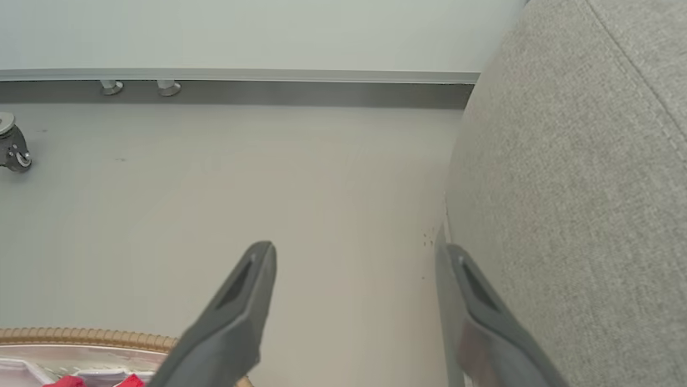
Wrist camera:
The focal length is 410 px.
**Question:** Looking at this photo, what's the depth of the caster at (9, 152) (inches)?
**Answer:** 20.9in

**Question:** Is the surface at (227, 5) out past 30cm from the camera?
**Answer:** yes

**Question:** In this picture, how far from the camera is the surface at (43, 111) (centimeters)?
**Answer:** 65.3cm

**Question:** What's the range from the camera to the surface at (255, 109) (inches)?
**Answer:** 25.3in

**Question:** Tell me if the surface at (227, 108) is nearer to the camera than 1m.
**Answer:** yes

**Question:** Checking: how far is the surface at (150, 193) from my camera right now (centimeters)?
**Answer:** 53.5cm

